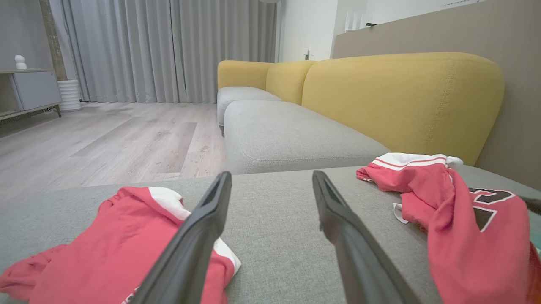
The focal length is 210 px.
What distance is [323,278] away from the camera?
201 mm

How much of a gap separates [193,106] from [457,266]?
326.6 centimetres

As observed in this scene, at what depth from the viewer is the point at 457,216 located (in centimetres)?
20.1

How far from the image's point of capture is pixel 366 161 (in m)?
0.67

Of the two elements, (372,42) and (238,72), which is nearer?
(372,42)

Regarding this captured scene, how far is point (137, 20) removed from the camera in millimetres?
2772

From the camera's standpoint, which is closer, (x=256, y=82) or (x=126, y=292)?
(x=126, y=292)

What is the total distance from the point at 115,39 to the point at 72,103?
1127mm

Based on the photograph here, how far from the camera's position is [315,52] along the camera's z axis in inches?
79.10

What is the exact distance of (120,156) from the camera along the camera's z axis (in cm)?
132.2

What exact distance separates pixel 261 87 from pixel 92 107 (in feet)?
7.37

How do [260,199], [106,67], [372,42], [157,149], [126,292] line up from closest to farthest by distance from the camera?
[126,292]
[260,199]
[372,42]
[157,149]
[106,67]

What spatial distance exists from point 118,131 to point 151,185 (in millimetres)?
1871

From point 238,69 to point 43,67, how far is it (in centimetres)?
219.8

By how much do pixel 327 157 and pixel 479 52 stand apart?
0.76 metres

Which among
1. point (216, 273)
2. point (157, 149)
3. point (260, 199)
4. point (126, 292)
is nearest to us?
point (126, 292)

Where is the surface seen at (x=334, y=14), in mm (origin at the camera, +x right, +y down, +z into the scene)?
(521, -1204, 1662)

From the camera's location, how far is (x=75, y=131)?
1725mm

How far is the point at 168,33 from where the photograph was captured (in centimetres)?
291.7

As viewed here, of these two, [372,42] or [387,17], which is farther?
[387,17]

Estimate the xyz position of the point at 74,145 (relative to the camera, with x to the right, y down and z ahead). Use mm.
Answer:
(-1437, -120, 1452)

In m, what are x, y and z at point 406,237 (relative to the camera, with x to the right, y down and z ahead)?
(0.171, 0.096, 0.256)

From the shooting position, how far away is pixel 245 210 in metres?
0.29
